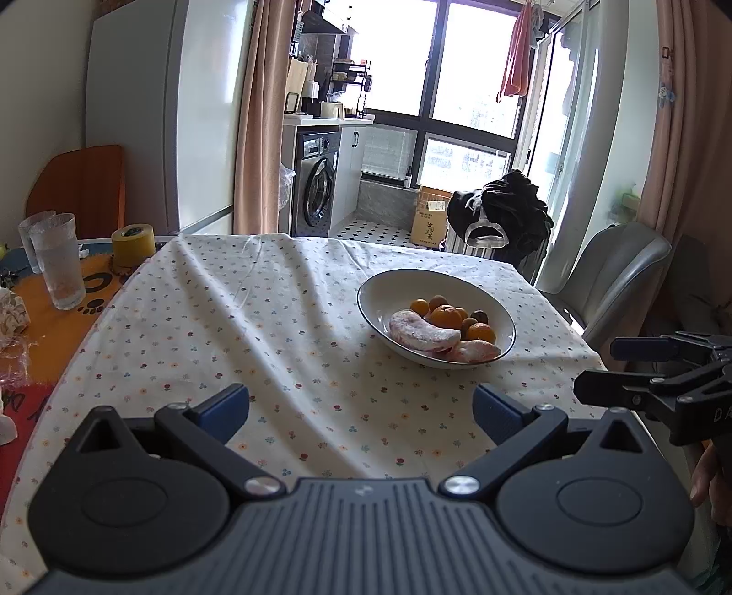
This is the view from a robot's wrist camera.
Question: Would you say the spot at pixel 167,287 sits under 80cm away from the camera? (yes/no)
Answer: yes

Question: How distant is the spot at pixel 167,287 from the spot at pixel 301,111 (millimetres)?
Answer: ~1869mm

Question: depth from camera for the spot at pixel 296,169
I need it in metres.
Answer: ~1.665m

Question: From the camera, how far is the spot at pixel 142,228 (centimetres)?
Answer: ~49.5cm

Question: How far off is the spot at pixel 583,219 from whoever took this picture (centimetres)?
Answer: ~116.8cm

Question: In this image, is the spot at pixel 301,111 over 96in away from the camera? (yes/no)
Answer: no

